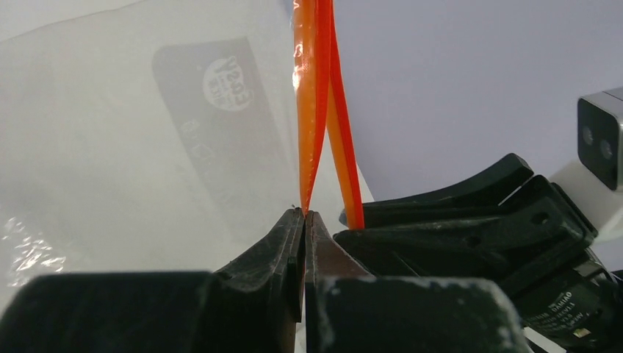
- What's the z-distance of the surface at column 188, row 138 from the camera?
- 409 mm
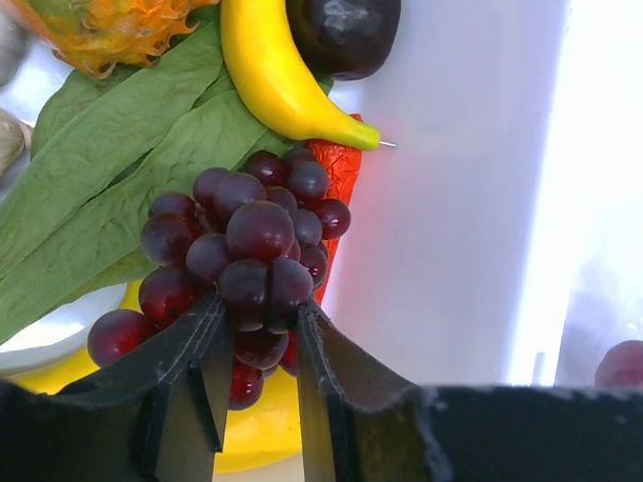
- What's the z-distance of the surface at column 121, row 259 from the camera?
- 211 mm
